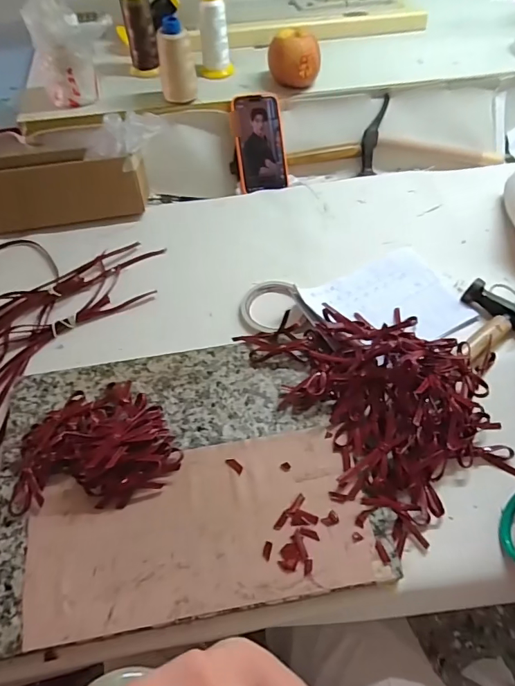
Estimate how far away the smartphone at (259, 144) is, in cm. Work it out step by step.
Opposite edges: (251, 94), (263, 190)
Actual size across the view ≈ 16.4 cm
Apparent size = √((263 − 251)² + (190 − 94)²) = 97 px
Focal length ≈ 440 px
Distance = focal length × actual size ÷ apparent size = 440 × 16.4 ÷ 97 = 74.4 cm
